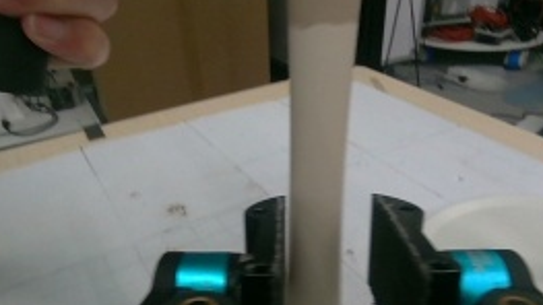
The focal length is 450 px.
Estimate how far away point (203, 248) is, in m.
0.35
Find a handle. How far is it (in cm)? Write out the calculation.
Position in the image: (7, 60)
Opposite edges: (7, 17), (7, 91)
Span in pixels = 91 − 17 = 74 px
Physical span ≈ 2.3 cm
Depth = focal length × physical span / span in pixels = 450 × 2.3 / 74 = 14.0 cm
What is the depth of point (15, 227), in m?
0.38
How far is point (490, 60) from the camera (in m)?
2.78
